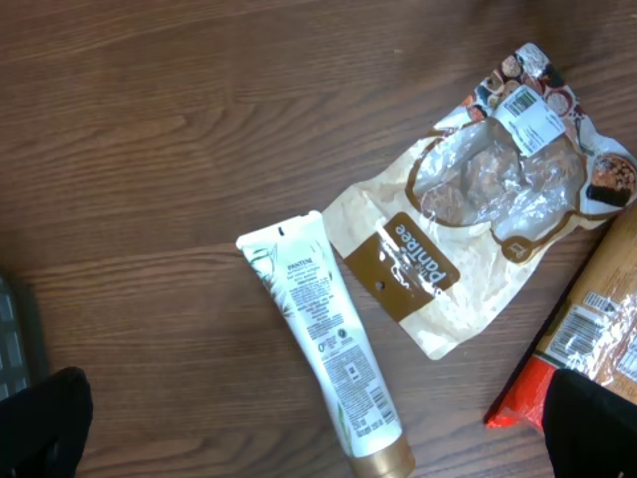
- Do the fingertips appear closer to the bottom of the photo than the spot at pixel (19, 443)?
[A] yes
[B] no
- [B]
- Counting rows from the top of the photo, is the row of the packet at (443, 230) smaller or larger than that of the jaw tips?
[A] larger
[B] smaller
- [B]
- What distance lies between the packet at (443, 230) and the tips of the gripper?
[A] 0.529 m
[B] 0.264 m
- [B]
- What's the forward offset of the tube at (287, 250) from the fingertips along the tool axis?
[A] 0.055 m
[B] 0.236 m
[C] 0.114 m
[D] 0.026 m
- [B]
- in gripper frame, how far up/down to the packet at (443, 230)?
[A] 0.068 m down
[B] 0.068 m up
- [A]
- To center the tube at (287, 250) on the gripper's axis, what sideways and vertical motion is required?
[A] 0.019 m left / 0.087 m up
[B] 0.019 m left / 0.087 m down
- [B]
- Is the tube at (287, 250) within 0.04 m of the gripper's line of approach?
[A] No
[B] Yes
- [A]
